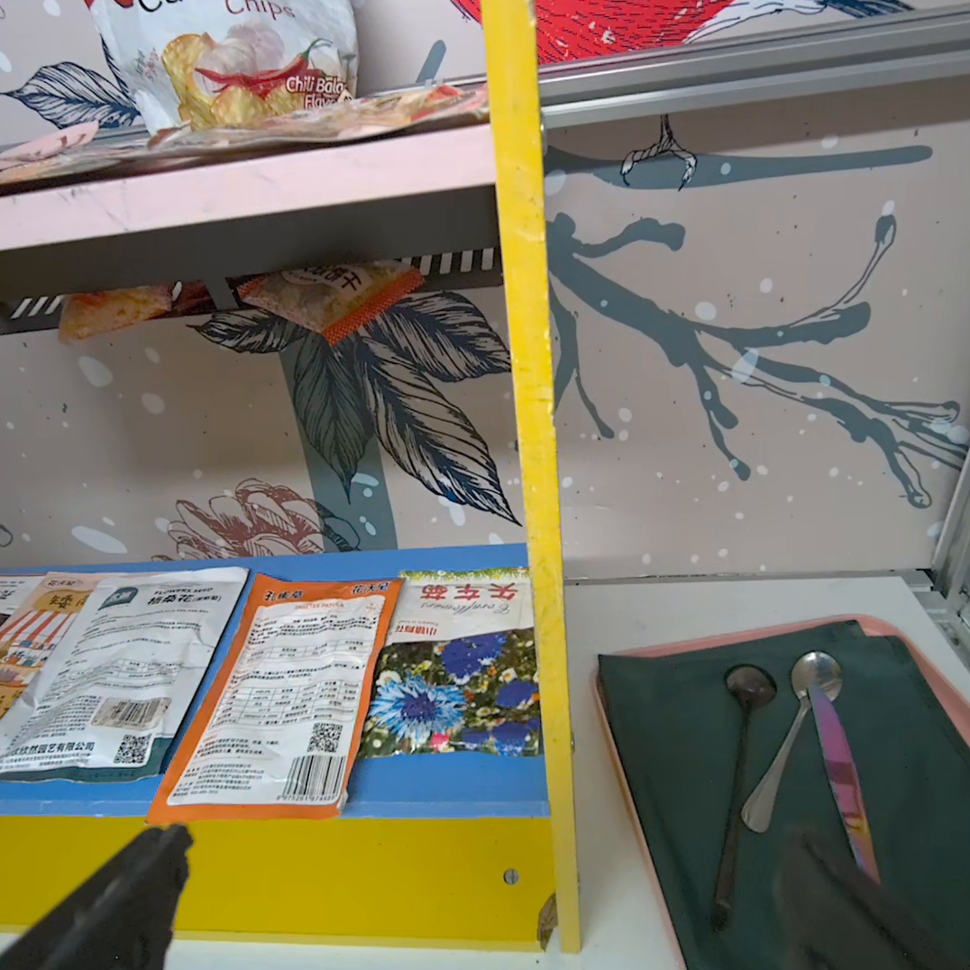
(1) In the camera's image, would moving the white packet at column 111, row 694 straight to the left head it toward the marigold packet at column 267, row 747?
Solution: no
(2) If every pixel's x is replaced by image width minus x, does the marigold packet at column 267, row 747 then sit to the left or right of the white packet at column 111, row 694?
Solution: left
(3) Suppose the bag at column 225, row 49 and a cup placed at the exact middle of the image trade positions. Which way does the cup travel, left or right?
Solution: left
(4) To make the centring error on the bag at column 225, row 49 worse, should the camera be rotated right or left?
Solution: right
